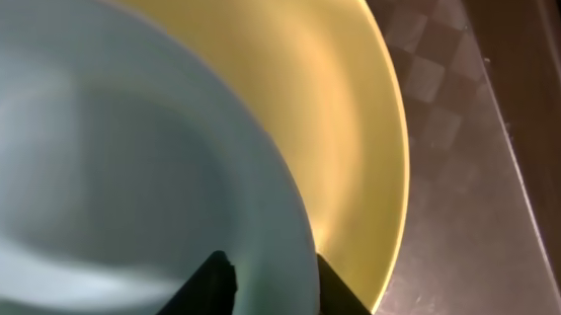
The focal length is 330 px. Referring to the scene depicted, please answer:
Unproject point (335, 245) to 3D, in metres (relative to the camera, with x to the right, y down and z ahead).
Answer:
(0.017, 0.027, 0.102)

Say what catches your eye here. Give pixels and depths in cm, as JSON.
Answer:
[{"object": "round yellow plate", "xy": [346, 101], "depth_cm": 9.4}, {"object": "light blue bowl", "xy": [92, 172], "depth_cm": 9.8}]

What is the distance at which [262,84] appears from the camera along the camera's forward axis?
98mm

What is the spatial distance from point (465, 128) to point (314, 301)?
81mm

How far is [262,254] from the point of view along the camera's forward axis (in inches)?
3.55

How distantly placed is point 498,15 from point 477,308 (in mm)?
103

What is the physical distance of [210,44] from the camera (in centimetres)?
9.5

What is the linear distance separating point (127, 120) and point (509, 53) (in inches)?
4.72

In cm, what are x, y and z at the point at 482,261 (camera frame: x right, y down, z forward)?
(7.4, 3.8, 12.3)

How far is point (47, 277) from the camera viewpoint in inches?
4.00

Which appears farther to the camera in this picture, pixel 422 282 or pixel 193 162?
pixel 422 282

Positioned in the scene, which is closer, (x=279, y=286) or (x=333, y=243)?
(x=279, y=286)

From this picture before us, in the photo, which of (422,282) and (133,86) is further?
(422,282)

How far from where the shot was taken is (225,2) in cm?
9.2

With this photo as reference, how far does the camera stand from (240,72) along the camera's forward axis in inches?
3.83

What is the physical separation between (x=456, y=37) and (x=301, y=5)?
5.5 centimetres

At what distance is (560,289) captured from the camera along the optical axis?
12.6 cm

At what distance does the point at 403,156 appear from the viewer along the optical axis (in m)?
0.09
